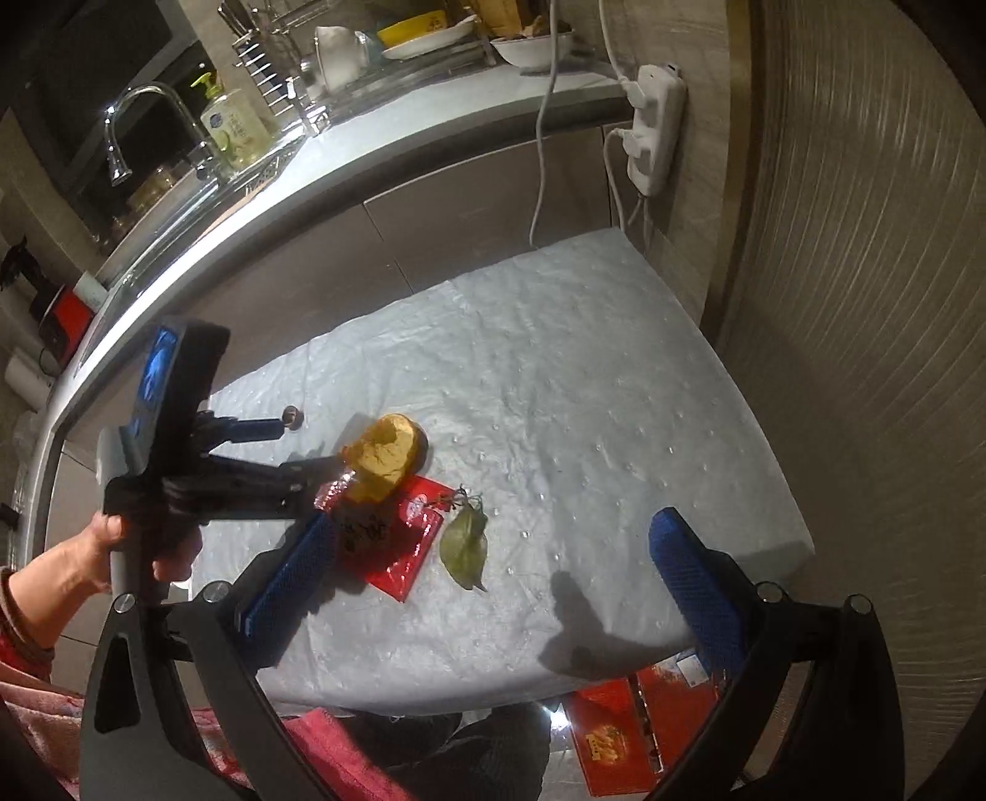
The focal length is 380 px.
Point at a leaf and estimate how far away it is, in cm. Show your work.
Position in the image: (466, 546)
Edge pixels: (439, 543), (487, 547)
Size in pixels = √((487 − 439)² + (547 − 543)²) = 48 px
Physical size ≈ 3.3 cm
Depth = focal length × physical size ÷ size in pixels = 380 × 3.3 ÷ 48 = 26.1 cm
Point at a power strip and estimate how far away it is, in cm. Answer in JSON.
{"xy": [657, 130], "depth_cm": 28.3}
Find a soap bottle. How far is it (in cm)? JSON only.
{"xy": [235, 127], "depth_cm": 52.5}
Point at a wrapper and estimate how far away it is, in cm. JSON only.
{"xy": [401, 549], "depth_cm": 26.3}
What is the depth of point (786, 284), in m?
0.205
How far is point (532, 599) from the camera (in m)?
0.228
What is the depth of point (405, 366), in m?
0.356
